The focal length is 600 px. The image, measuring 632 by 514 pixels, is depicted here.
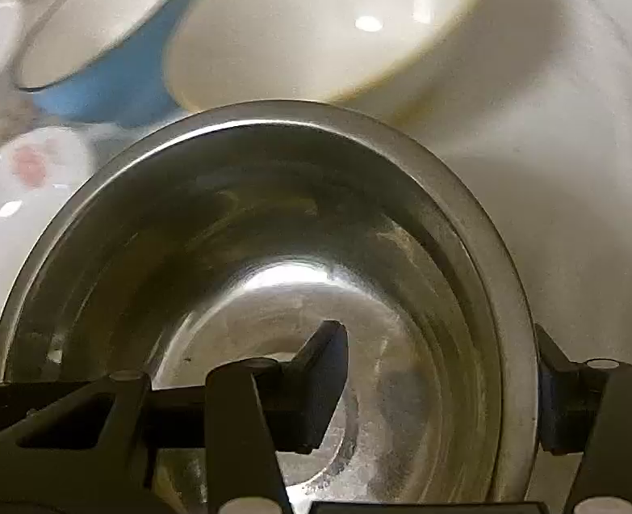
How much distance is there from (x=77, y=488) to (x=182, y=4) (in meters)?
0.310

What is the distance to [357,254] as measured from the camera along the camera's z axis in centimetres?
17.1

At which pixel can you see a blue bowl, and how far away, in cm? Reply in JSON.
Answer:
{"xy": [115, 52], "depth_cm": 31.1}

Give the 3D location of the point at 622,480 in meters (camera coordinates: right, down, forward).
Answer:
(0.034, 0.027, 0.060)

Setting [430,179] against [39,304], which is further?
[39,304]

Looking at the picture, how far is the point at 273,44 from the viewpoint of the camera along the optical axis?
1.065 feet

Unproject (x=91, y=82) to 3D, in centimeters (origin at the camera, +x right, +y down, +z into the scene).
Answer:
(-13.3, -9.6, 32.3)

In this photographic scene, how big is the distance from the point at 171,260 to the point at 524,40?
21.1cm

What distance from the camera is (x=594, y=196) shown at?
232 mm

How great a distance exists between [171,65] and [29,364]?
0.170 meters

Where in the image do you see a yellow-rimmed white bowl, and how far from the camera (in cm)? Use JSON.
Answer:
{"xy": [332, 20], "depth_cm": 33.0}

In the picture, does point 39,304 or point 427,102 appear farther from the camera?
point 427,102

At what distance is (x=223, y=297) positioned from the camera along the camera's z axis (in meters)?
0.190

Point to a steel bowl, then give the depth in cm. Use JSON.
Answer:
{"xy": [260, 214], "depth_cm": 17.6}

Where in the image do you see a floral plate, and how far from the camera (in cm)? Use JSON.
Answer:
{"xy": [10, 206], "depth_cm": 34.8}

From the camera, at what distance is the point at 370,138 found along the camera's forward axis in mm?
143

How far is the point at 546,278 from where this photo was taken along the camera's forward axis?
23.1 centimetres

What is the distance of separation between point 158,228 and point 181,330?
0.034 metres

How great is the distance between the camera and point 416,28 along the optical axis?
30.4 centimetres

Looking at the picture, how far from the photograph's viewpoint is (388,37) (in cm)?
31.9

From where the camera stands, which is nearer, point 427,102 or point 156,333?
point 156,333
